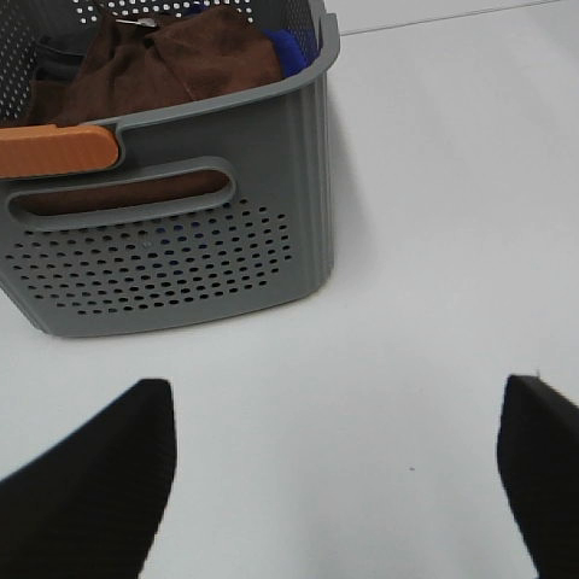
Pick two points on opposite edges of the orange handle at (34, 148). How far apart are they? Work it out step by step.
Physical size: about 2.4 cm
Opposite edges: (33, 125), (36, 176)
Size in the image = sqrt((36 - 33)^2 + (176 - 125)^2) = 51 px
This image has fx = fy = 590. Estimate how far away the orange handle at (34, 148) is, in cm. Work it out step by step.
Depth = focal length * physical size / size in the image = 590 * 2.4 / 51 = 27.8 cm
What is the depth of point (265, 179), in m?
0.342
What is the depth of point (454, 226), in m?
0.496
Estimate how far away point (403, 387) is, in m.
0.401
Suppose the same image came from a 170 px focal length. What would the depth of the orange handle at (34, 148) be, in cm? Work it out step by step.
Depth = focal length * physical size / size in the image = 170 * 2.4 / 51 = 8.0 cm
